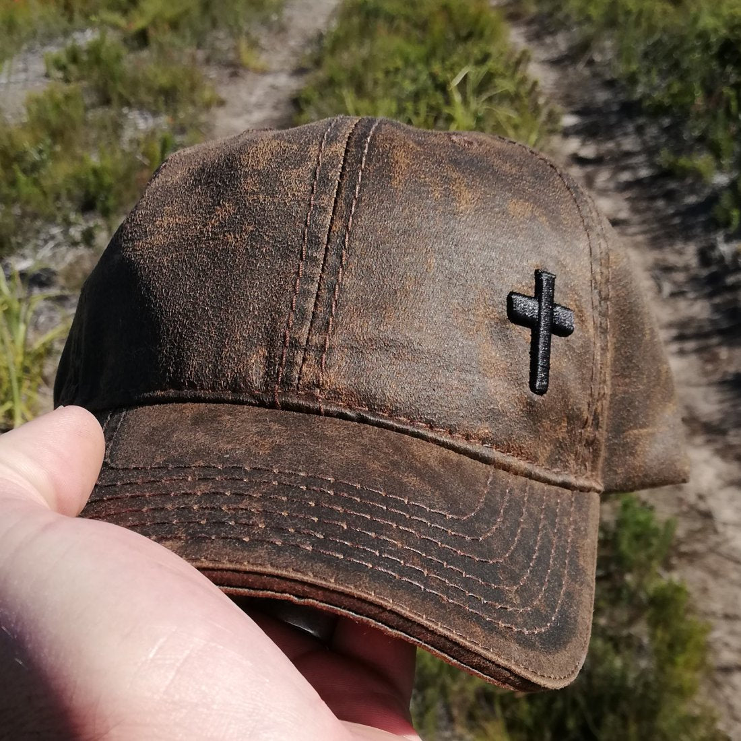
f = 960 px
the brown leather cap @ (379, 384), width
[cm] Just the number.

16

